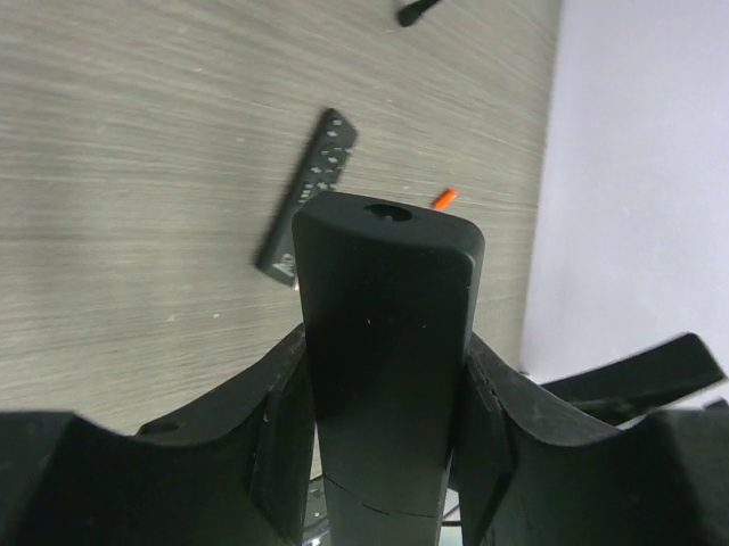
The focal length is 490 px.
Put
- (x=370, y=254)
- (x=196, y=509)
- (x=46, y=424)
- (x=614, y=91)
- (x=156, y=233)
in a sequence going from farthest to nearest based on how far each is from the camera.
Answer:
(x=614, y=91) → (x=156, y=233) → (x=370, y=254) → (x=196, y=509) → (x=46, y=424)

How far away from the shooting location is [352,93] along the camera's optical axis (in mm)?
445

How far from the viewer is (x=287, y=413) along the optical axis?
0.343ft

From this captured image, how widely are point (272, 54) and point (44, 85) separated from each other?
6.30 inches

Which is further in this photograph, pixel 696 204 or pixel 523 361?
pixel 523 361

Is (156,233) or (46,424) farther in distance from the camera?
(156,233)

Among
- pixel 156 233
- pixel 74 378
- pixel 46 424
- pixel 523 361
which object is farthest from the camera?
pixel 523 361

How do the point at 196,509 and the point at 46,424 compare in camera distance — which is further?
the point at 196,509

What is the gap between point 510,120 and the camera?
69.0 cm

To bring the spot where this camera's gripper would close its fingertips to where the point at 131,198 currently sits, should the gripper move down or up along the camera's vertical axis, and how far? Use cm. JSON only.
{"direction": "up", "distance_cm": 6.5}

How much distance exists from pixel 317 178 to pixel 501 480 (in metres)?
0.355

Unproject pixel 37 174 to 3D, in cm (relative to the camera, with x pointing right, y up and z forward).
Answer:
(-17.8, 5.3, 27.5)

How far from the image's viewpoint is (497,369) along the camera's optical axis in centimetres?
10.4

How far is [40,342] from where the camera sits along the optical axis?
287mm

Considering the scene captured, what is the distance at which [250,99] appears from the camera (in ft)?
1.206

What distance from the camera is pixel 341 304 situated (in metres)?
0.111

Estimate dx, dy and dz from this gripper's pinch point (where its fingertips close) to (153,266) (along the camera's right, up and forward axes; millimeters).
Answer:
(-143, 23, 181)

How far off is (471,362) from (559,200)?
0.769 meters

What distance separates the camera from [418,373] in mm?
115

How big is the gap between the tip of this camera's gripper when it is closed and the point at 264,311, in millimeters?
271

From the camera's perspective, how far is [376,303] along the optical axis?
108mm

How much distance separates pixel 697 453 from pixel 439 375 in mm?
82

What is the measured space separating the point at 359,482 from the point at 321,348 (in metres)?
0.049

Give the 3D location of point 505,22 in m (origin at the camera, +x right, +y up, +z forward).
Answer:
(0.187, 0.333, 0.640)

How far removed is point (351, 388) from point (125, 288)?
245 mm

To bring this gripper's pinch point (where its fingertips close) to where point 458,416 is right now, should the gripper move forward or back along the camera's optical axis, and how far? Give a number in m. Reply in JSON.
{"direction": "back", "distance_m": 0.026}

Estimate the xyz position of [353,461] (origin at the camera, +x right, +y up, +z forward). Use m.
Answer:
(-0.003, -0.053, 0.139)
